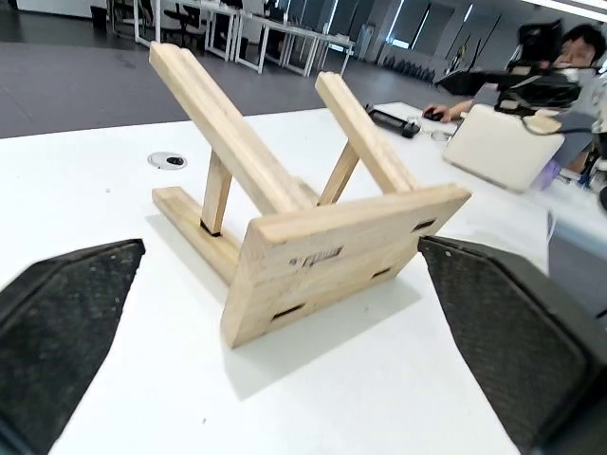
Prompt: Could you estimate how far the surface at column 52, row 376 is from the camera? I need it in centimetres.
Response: It's 6.0 centimetres away.

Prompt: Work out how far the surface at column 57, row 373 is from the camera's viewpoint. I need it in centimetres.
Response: I'd estimate 6.2 centimetres.

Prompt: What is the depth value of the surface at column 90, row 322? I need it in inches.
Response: Close to 2.8 inches.

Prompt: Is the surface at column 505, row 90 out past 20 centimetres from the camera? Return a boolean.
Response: true

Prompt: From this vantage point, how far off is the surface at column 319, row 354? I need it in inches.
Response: I'd estimate 10.3 inches.

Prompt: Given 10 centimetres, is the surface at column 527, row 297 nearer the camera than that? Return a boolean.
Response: true

